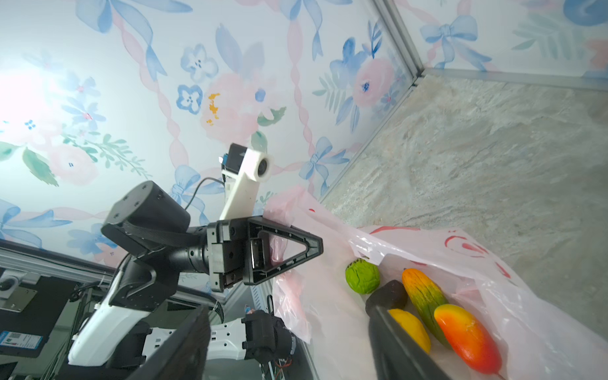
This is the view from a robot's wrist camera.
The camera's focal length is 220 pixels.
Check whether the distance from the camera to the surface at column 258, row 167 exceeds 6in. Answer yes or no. yes
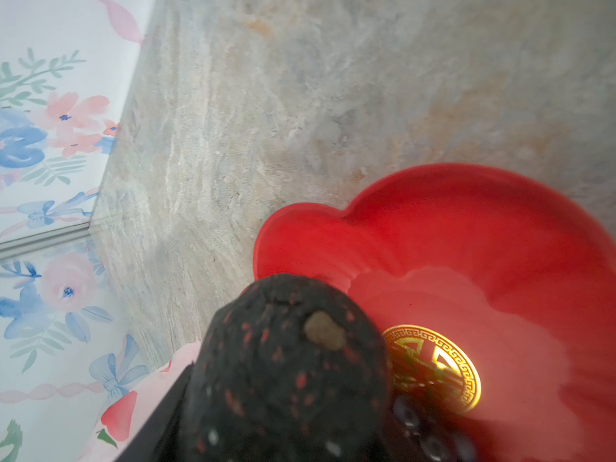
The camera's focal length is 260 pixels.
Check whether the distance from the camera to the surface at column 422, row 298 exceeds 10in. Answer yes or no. no
